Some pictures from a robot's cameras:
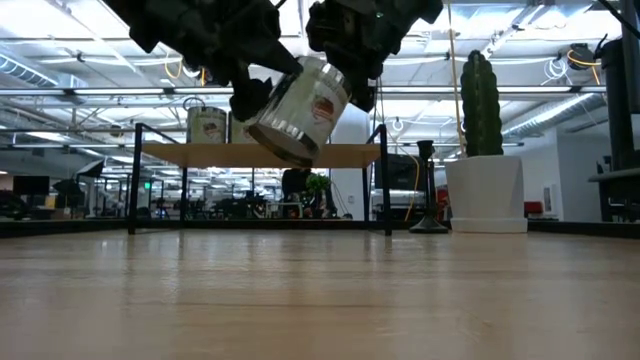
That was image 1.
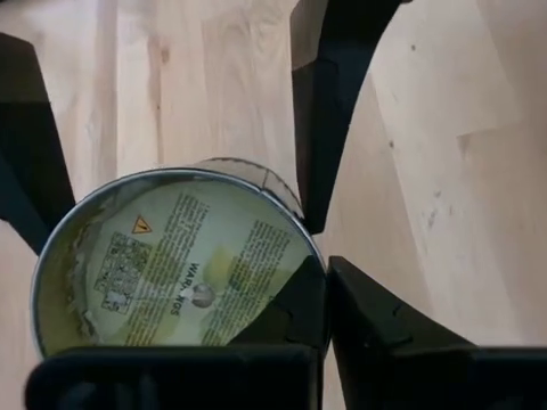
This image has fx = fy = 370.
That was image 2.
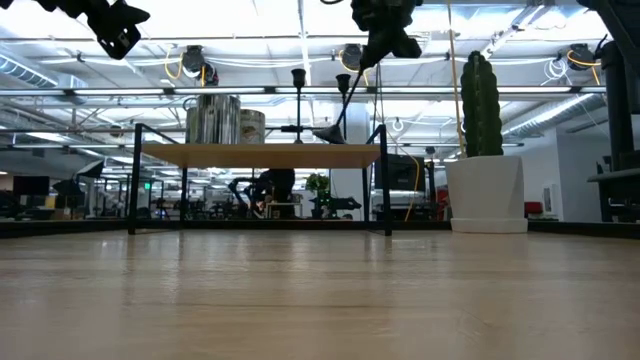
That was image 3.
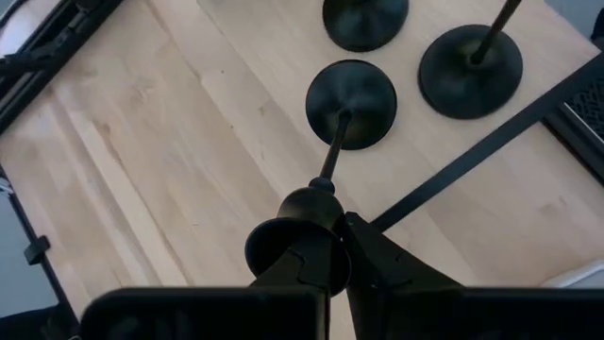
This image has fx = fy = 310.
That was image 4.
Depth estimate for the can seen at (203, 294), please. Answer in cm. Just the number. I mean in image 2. 11.5
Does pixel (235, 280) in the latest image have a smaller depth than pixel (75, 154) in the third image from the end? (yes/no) No
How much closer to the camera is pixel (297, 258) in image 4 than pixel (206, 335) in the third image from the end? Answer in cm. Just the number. 4.7
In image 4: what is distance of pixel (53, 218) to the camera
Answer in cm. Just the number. 53.9
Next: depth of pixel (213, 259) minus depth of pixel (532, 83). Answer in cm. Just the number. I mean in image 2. -14.7
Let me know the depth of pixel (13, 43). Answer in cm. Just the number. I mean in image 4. 57.3
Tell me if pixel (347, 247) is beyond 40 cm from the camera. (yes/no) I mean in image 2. No
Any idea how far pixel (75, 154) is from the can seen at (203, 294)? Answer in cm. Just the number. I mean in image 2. 31.9
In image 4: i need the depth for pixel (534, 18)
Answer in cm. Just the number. 21.4
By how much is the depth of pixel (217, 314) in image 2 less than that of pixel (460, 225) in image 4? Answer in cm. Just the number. 24.2
